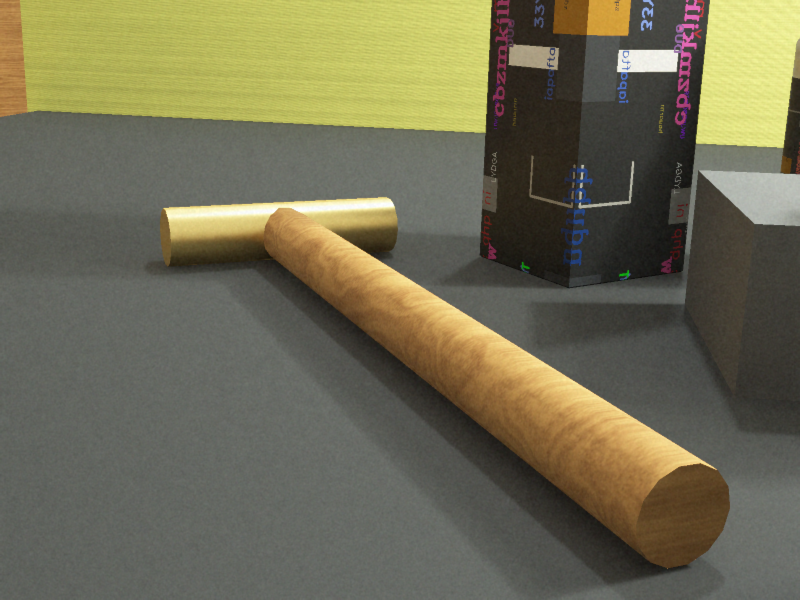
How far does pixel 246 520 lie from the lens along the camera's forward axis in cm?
25.3

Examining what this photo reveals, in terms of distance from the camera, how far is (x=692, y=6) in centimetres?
46.5

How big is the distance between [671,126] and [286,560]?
0.313 m

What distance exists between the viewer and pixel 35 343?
377 mm

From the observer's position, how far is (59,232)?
1.815 ft

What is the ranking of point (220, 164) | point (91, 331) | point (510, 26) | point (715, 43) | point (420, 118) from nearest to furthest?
point (91, 331) → point (510, 26) → point (220, 164) → point (715, 43) → point (420, 118)

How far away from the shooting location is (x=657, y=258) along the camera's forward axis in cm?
49.2

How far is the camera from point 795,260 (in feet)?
1.076

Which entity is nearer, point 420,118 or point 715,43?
point 715,43

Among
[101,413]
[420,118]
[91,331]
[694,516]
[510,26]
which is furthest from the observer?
[420,118]

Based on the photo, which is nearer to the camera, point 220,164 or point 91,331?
point 91,331

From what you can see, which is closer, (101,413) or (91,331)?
(101,413)

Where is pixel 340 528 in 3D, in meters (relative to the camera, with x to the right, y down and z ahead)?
(-0.014, 0.054, 0.250)

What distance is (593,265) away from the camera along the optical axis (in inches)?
18.59

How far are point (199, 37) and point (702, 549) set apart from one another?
93.4 cm

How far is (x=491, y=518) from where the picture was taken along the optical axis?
0.257 m

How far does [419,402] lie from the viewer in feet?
1.084

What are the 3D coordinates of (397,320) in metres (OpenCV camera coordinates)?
(-0.001, 0.007, 0.349)

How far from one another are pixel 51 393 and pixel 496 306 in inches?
7.30

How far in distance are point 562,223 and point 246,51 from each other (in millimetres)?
674

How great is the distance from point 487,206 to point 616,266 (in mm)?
71

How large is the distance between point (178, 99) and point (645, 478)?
940mm

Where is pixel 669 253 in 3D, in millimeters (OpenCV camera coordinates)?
(126, -22, 495)
